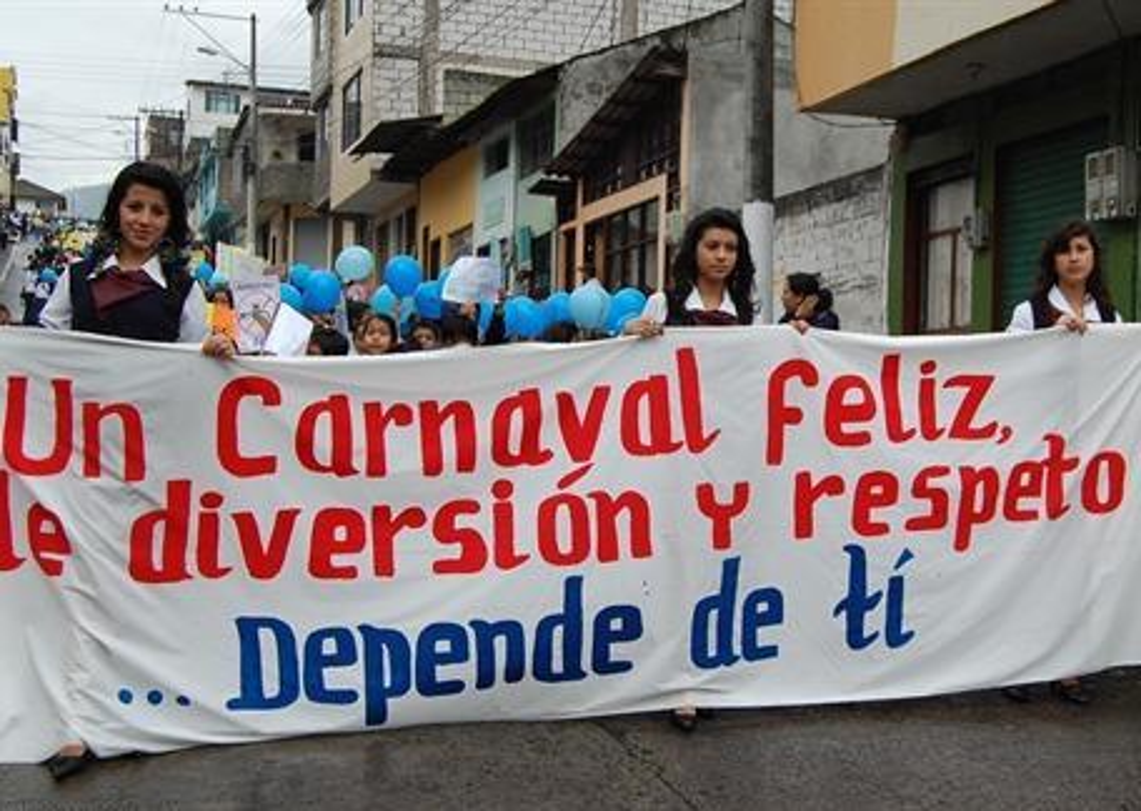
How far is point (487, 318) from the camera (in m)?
10.99
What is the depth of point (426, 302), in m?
10.90
